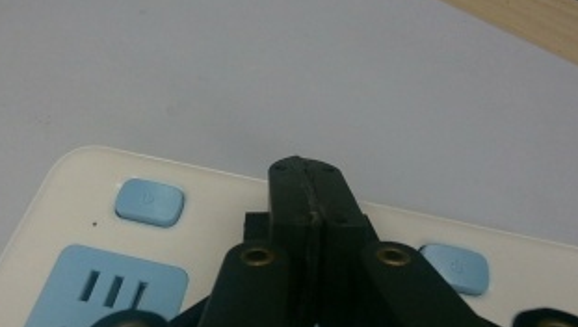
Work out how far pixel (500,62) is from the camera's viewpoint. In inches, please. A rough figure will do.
8 in.
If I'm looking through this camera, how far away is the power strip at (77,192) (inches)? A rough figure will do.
4 in.
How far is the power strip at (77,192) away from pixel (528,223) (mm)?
157 mm.
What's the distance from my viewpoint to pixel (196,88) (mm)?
175 mm.
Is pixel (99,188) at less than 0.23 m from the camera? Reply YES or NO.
YES.
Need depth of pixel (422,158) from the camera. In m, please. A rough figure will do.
0.17 m.
